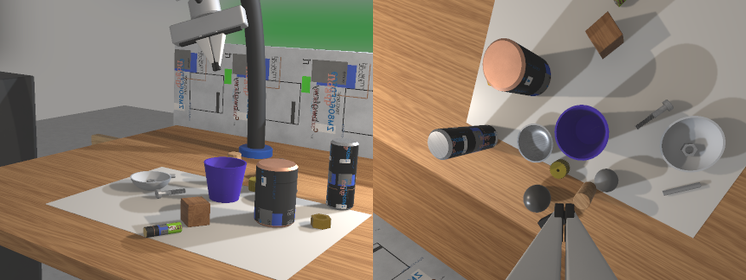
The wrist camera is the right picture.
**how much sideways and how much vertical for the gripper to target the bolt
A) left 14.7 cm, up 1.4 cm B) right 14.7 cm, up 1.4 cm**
B) right 14.7 cm, up 1.4 cm

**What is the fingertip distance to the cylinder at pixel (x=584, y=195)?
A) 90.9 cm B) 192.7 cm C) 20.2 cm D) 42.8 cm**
C) 20.2 cm

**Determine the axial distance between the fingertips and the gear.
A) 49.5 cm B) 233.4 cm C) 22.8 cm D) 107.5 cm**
C) 22.8 cm

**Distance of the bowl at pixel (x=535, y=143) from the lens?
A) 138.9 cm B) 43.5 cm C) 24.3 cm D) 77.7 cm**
B) 43.5 cm

